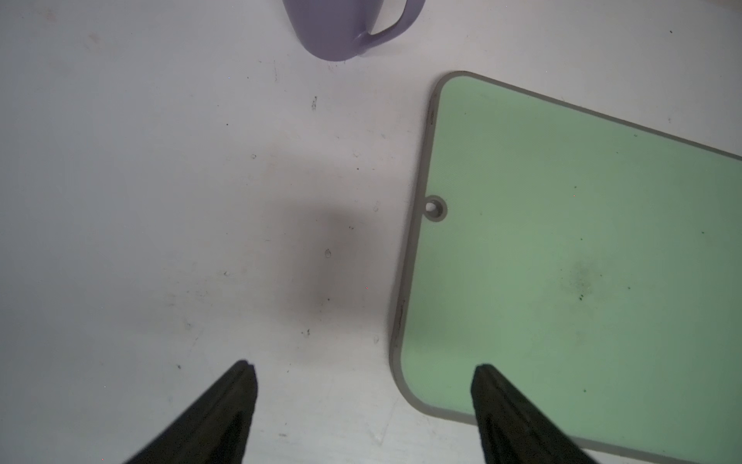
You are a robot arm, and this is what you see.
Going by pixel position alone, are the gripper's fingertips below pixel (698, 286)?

yes

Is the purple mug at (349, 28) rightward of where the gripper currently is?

no

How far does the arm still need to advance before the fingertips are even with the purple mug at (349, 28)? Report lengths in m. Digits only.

0.158

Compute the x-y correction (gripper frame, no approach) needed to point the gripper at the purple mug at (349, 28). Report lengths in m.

0.013 left, then 0.122 up

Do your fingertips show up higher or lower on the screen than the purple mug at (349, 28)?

lower

